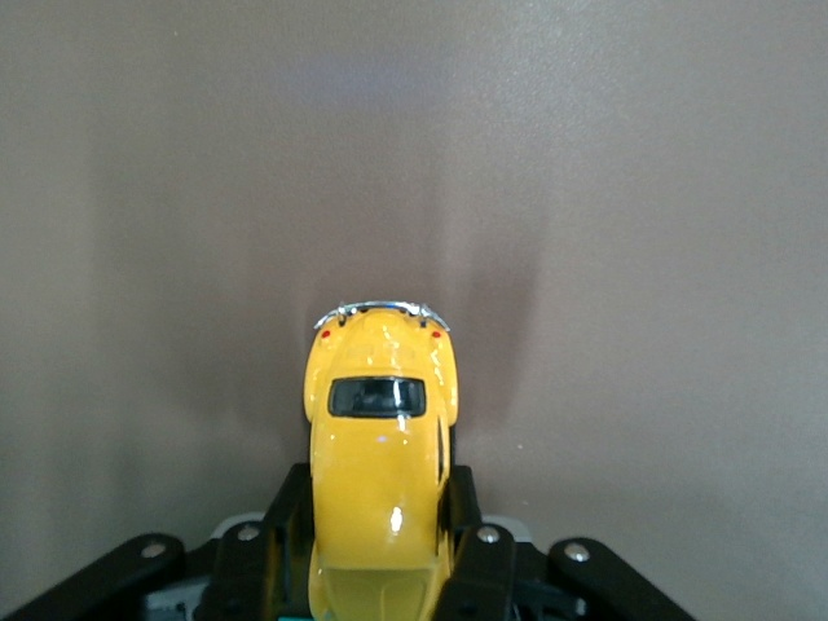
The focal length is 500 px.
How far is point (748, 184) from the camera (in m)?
0.16
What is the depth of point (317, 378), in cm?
14.3
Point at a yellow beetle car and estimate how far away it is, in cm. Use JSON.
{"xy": [381, 375], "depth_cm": 13.7}
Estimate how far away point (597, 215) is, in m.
0.16
